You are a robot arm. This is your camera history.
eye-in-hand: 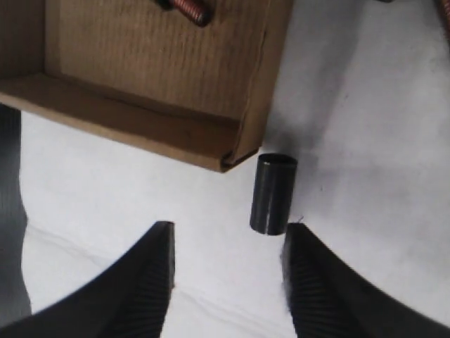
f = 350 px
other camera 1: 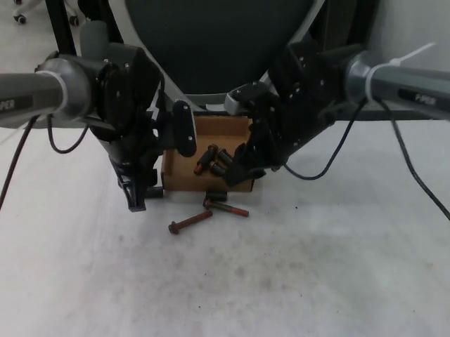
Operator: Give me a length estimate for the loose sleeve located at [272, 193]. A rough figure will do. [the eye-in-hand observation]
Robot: 4 cm.
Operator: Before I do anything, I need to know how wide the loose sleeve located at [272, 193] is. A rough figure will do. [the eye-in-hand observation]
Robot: 2 cm.
